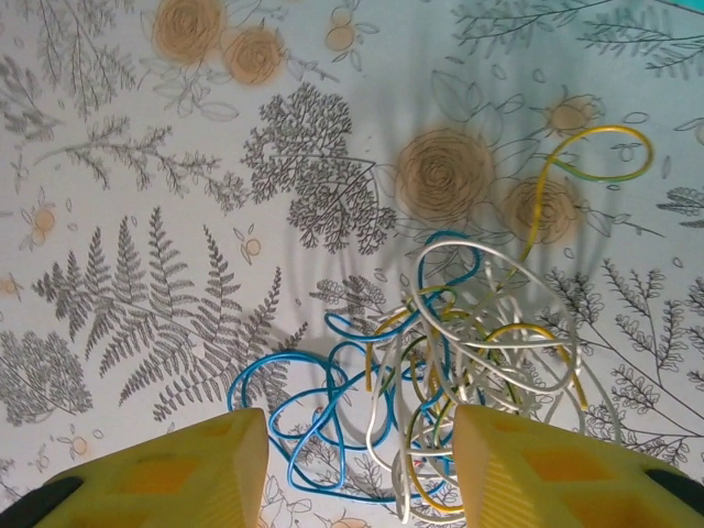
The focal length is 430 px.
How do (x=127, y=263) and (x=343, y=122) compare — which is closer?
(x=343, y=122)

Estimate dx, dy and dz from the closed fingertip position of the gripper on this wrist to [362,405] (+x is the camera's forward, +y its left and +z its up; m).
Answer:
(0.094, -0.002, -0.026)

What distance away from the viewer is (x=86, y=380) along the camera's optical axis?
22.2cm

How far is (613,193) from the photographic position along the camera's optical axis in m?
0.164

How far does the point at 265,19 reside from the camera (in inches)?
7.88

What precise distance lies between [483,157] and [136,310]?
180mm

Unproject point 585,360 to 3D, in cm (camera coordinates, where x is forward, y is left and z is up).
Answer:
(16.6, -9.0, -3.8)

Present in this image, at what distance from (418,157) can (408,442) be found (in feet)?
0.374

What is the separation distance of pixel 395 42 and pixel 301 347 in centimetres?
14.0

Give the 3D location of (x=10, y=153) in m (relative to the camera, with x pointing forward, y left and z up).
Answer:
(0.237, 0.192, 0.061)

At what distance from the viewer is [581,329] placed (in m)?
0.166

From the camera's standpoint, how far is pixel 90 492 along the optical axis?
6.0cm

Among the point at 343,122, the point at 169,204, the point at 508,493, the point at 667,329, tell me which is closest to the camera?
the point at 508,493

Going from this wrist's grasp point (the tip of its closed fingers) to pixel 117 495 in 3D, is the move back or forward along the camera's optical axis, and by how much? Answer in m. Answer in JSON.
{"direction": "back", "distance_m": 0.033}

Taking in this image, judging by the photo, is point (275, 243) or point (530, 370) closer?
point (530, 370)

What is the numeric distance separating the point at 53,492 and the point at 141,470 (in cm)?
1.2

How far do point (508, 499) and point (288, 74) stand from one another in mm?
189

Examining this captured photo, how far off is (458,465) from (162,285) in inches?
6.78

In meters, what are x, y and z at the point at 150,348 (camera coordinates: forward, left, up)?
(0.213, 0.102, -0.042)

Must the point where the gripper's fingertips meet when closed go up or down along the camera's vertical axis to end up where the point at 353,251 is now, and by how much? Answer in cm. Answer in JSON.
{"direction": "up", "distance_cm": 4.1}

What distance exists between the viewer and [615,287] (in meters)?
0.163

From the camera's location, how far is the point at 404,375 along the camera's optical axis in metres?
0.180

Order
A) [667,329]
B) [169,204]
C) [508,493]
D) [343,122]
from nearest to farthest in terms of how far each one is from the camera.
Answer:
[508,493] < [667,329] < [343,122] < [169,204]

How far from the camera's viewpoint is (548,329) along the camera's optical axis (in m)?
0.169

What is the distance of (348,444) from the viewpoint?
18.8cm

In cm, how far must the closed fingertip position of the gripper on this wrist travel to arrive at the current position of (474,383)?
8.0
